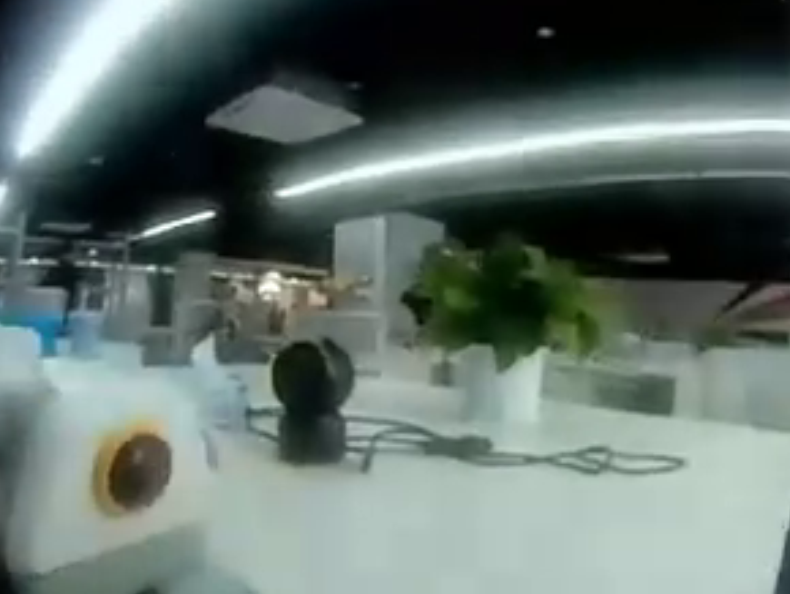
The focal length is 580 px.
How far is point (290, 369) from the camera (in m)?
0.612
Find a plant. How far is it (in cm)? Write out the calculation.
Pixel: (505, 298)
Edges: (427, 310), (598, 295)
Span in pixels = √((598 - 427)² + (310 - 295)²) = 172 px
Physical span ≈ 29.2 cm
Distance from the camera = focal length · physical span / span in pixels = 580 · 29.2 / 172 = 98.5 cm
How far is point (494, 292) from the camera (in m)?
0.919
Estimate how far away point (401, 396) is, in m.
1.267
